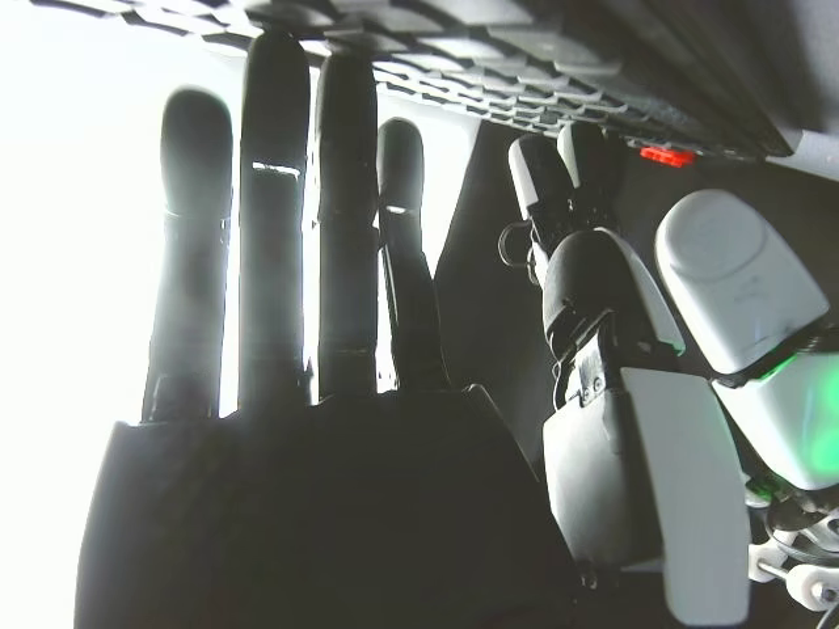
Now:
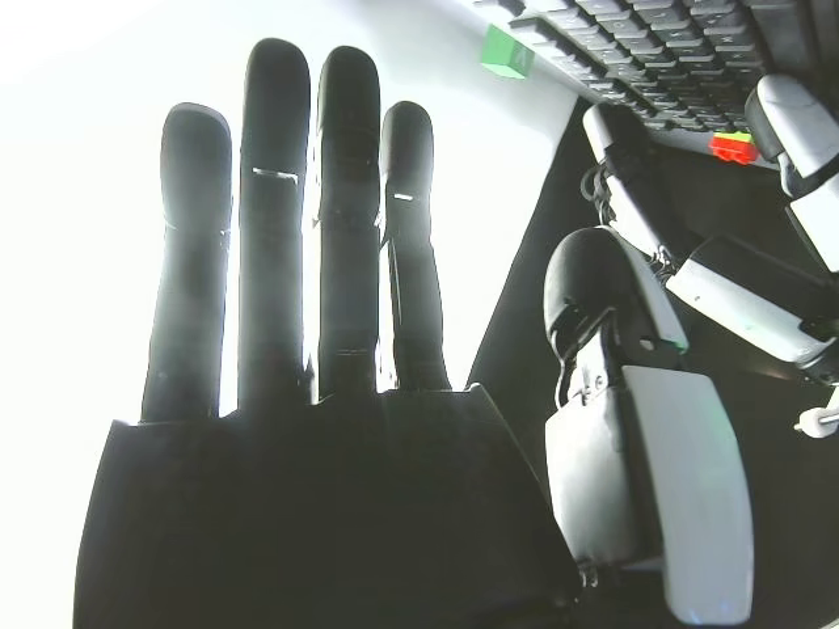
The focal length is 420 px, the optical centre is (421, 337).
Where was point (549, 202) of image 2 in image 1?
[470, 205]
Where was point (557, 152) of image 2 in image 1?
[475, 146]
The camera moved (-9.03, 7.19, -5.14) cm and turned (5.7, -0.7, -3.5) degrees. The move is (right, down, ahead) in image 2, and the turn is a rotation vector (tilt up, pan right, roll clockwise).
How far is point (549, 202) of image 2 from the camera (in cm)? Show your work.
In image 1: (470, 205)
Lens distortion: small
Corrected for the turn = (470, 205) rotated by (-5.7, 0.7, 3.5) degrees = (480, 253)
Parallax in x = 480 - 549 = -69 px
Pixels from centre = 480 - 421 = 59 px
Depth = (focal length · move right - pixels from centre · move ahead) / parallax = (420 · (-9.03) - 59 · (-5.14)) / (-69) = (-3792.6 - (-303.26)) / (-69) = -3489.34 / (-69) = 50.6 cm
